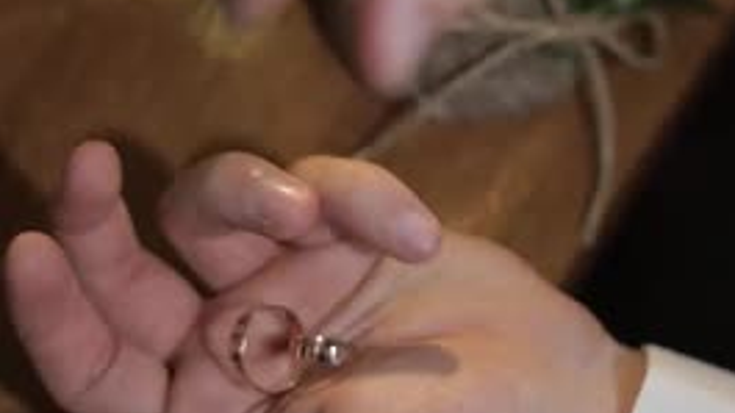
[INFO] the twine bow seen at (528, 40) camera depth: 24.9 in.
